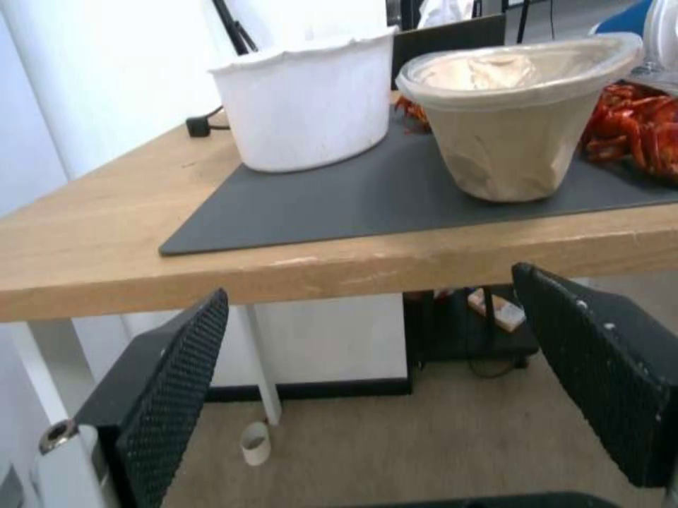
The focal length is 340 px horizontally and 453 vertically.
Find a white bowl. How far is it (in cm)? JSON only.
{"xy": [307, 106], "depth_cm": 32.9}
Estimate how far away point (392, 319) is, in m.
1.046
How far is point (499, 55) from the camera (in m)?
0.316
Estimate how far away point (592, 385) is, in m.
0.080
